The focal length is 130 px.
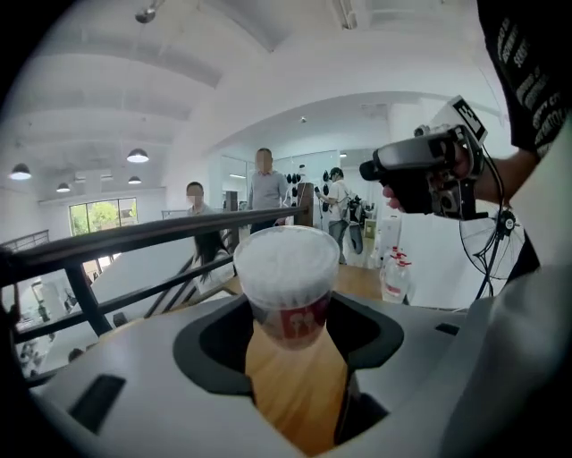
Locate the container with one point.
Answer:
(286, 282)

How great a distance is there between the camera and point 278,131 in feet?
10.803

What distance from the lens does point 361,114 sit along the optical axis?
2.402 metres

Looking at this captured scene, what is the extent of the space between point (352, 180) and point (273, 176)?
18.542 ft

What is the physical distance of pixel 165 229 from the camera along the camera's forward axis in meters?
0.378

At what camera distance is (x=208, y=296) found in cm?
42.4

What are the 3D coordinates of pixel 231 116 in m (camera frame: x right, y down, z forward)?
(-0.929, -1.841, 1.752)

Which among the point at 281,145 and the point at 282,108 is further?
the point at 281,145

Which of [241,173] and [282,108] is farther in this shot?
[241,173]

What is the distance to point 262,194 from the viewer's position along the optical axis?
58.49 inches

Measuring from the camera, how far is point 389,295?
3.891ft

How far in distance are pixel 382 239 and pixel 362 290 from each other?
1989 mm

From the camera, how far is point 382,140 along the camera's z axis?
2343mm

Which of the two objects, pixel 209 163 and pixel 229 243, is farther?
pixel 209 163

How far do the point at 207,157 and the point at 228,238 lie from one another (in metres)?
1.927

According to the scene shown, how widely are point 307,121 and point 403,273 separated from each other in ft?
11.663

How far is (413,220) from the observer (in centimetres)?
129.3

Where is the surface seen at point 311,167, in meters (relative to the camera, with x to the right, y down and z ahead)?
(0.623, -1.588, 3.322)
